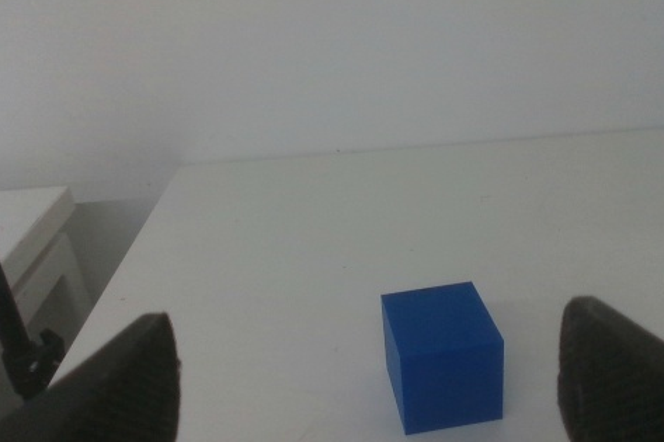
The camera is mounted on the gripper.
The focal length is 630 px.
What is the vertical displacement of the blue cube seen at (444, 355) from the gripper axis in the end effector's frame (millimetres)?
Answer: 108 millimeters down in the tool frame.
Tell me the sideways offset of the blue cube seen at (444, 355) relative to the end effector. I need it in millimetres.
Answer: Roughly 38 millimeters right for the blue cube seen at (444, 355).
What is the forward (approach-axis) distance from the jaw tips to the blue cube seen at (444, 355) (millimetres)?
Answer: Around 142 millimeters forward.
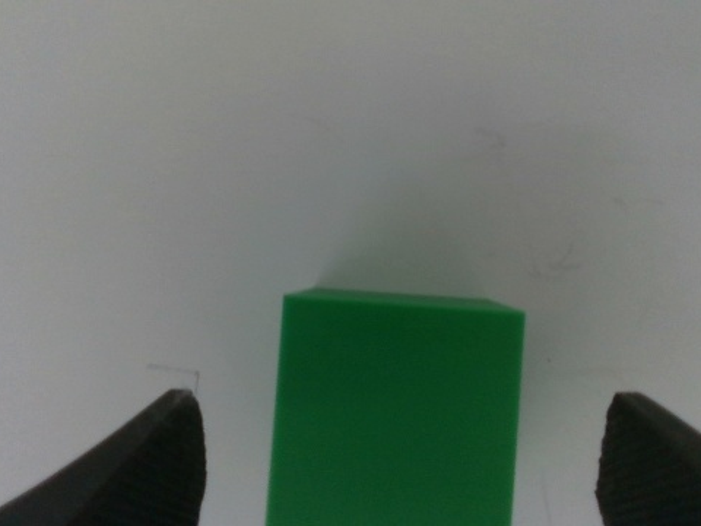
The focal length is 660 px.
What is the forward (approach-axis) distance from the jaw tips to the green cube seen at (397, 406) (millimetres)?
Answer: Around 14 millimeters forward.
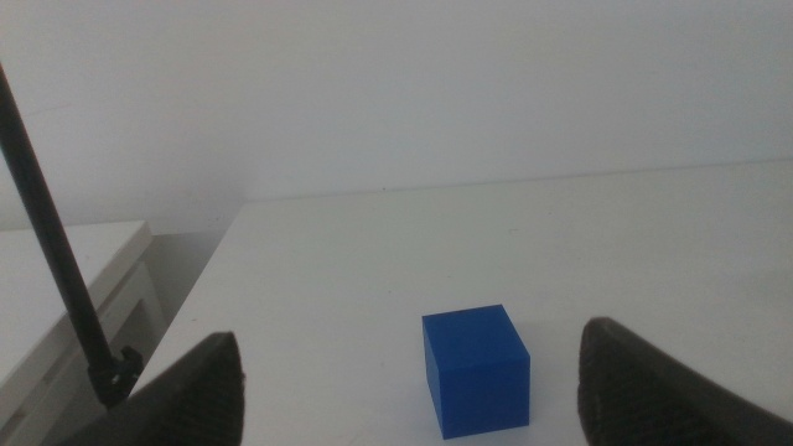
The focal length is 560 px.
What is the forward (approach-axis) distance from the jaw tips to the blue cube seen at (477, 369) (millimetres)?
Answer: Around 142 millimeters forward.
